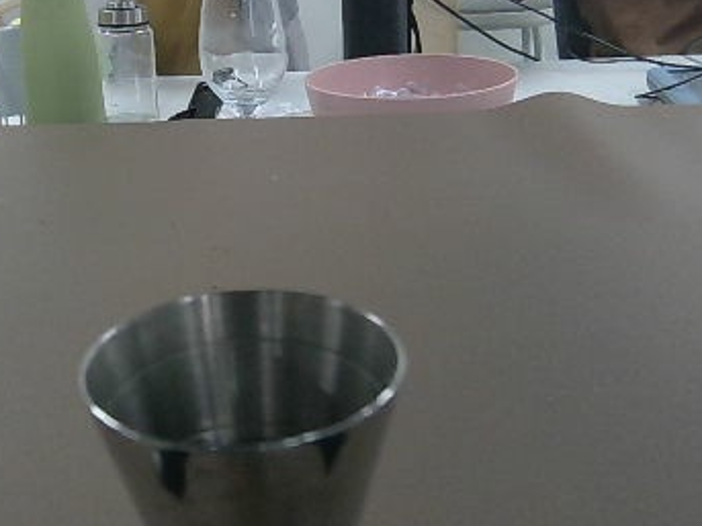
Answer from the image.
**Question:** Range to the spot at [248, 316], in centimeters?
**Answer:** 16 cm

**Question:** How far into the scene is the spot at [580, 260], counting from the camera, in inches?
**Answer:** 18 in

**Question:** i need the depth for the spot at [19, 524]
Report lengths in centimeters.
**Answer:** 29 cm

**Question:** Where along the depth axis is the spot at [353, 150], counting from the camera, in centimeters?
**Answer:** 64 cm

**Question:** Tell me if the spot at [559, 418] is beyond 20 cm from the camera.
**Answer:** Yes

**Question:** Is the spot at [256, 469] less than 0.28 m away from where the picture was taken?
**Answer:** Yes

